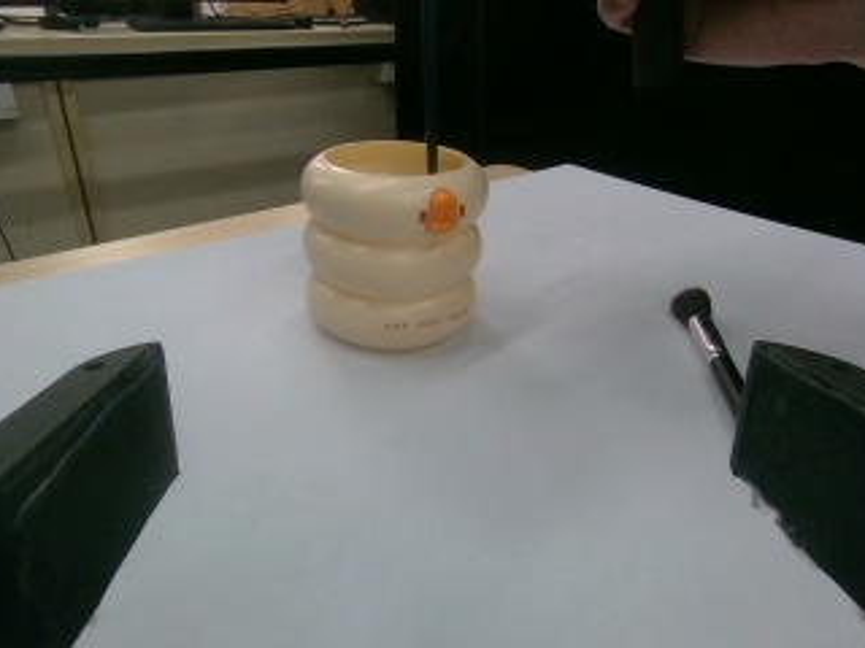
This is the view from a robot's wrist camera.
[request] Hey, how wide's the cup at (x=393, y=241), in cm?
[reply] approx. 9.6 cm
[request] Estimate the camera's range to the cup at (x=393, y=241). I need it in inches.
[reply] approx. 11.6 in
